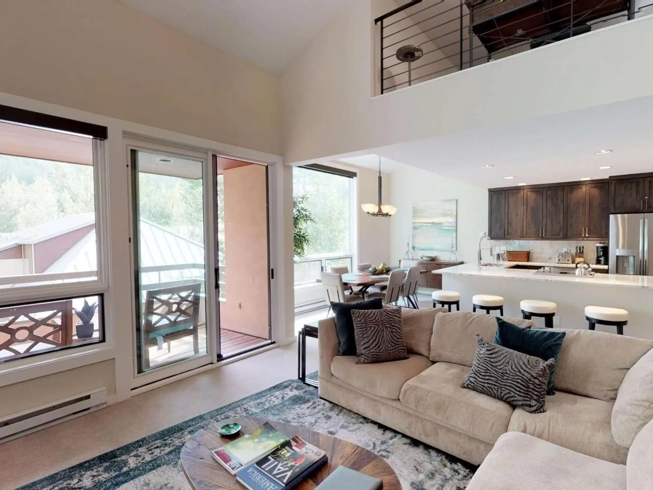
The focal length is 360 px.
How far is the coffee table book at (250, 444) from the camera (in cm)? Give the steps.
Endpoints: (220, 464), (277, 429)
Real size: about 32.6 cm
Size in pixels = sqrt((277 - 220)^2 + (464 - 429)^2) = 67 px
Depth = focal length * real size / size in pixels = 360 * 32.6 / 67 = 175.2 cm
